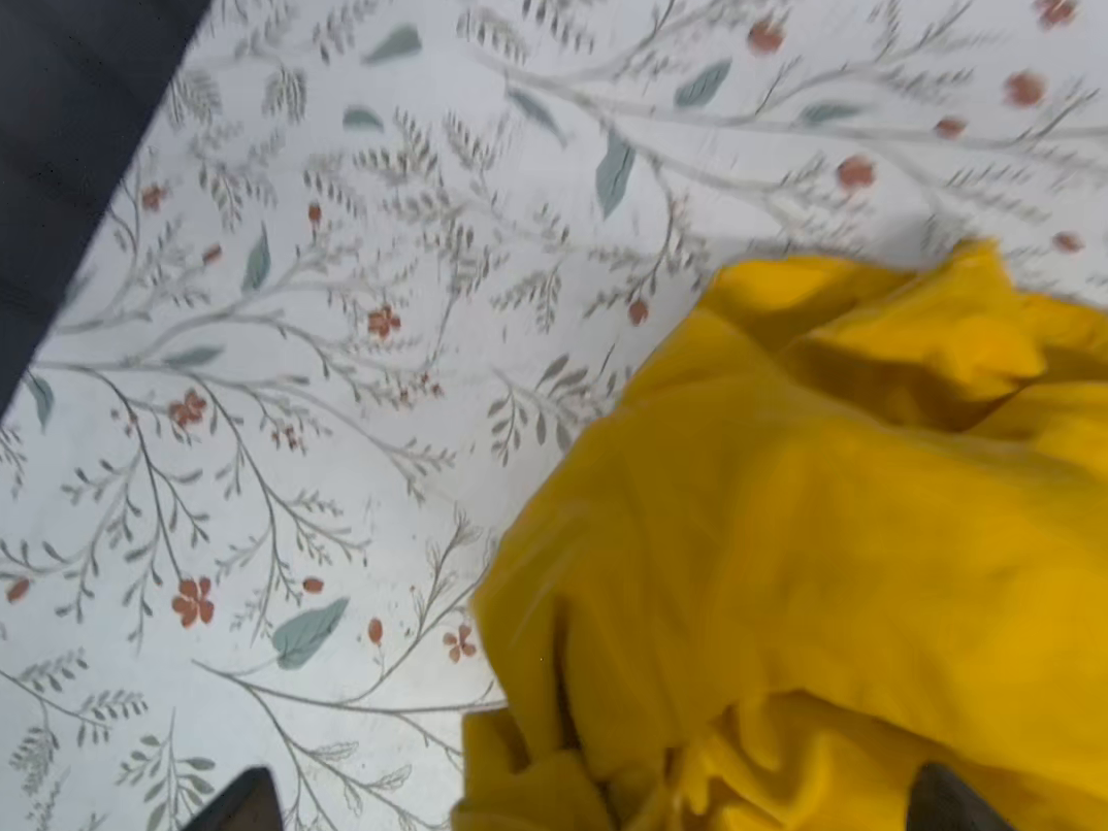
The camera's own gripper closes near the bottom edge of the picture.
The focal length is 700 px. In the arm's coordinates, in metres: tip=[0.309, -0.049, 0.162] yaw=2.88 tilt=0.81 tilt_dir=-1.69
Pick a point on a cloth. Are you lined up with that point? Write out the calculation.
Cloth: at (931, 519)
Where the gripper would land, going straight down: (613, 771)
Offset right in the picture ≈ 0.068 m
Offset up in the picture ≈ 0.045 m
Picture right, in the arm's axes = (cos(yaw), sin(yaw)) = (cos(2.88), sin(2.88)) = (-0.966, 0.259)
Picture up, in the arm's axes = (-sin(yaw), cos(yaw)) = (-0.259, -0.966)
Move = offset right × picture right + offset up × picture up = 0.068 × (-0.966, 0.259) + 0.045 × (-0.259, -0.966) = (-0.077, -0.026) m
New position = tip + move = (0.309, -0.049) + (-0.077, -0.026) = (0.232, -0.075) m
Distance to move = √((-0.077)² + (-0.026)²) = 0.081 m
Lined up (within 0.02 m)? 0.081 ≥ 0.02, so no
